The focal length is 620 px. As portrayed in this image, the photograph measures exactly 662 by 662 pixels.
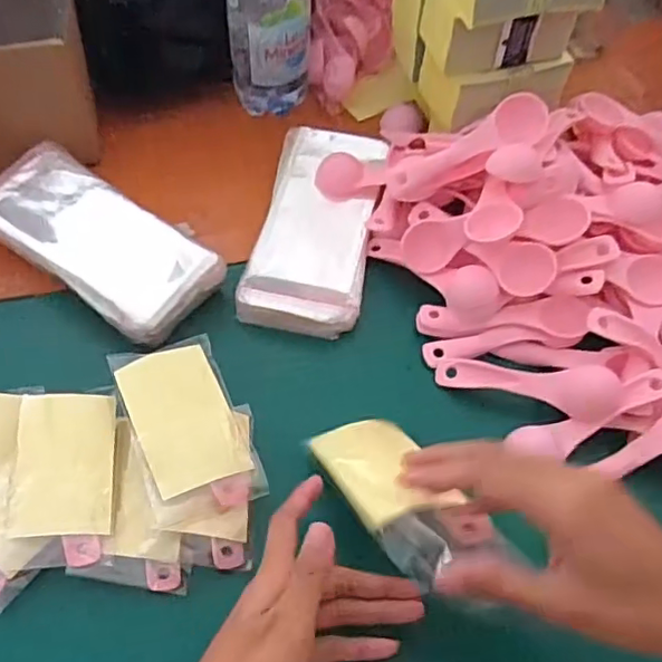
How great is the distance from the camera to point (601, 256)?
0.461 metres

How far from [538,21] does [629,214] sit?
152 mm

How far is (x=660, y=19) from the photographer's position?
721 mm

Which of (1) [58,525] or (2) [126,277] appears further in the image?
(2) [126,277]

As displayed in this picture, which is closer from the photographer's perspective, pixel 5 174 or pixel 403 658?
pixel 403 658

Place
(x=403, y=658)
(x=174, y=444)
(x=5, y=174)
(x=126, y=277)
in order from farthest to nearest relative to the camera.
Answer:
(x=5, y=174)
(x=126, y=277)
(x=174, y=444)
(x=403, y=658)

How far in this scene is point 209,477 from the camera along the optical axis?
0.355 metres

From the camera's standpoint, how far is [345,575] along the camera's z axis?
32.2cm

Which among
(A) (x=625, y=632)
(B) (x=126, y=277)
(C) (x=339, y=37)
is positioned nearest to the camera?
(A) (x=625, y=632)

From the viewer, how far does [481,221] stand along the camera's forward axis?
17.77 inches

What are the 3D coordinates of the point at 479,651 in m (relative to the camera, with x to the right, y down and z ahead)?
(0.082, 0.179, 0.329)

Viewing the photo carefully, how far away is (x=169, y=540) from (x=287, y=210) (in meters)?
0.276

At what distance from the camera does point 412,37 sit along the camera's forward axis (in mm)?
565

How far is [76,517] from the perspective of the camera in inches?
13.29

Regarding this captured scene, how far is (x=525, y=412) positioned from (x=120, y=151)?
0.398 metres

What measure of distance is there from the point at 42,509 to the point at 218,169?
0.333 meters

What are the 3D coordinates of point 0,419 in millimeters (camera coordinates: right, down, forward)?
(-210, 56, 369)

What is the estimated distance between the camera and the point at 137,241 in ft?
1.477

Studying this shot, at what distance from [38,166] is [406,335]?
30.8cm

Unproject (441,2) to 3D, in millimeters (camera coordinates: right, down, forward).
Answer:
(75, -230, 517)

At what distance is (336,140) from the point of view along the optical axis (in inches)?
21.57

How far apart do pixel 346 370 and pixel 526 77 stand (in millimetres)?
253
